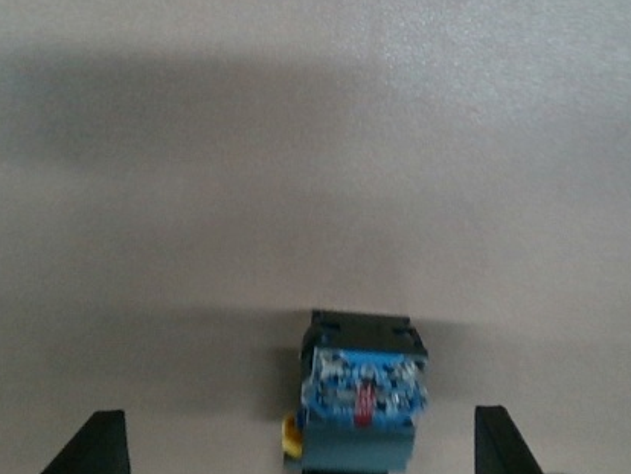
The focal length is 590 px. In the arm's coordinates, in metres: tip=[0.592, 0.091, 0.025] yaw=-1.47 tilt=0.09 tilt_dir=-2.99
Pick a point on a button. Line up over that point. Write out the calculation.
Button: at (361, 421)
Where the gripper would land: (302, 410)
Gap right in the picture ≈ 0.017 m
Gap up in the picture ≈ -0.005 m
Picture right, in the arm's axes = (cos(yaw), sin(yaw)) = (cos(-1.47), sin(-1.47)) = (0.101, -0.995)
Picture up, in the arm's axes = (-sin(yaw), cos(yaw)) = (0.995, 0.101)
Move = gap right · picture right + gap up · picture up = 0.017 · (0.101, -0.995) + (-0.005) · (0.995, 0.101) = (-0.003, -0.017) m
Target = tip + move = (0.592, 0.091) + (-0.003, -0.017) = (0.589, 0.074) m
Distance to move = √((-0.003)² + (-0.017)²) = 0.017 m
Lined up to begin with (within 0.02 m)? 0.017 < 0.02, so yes
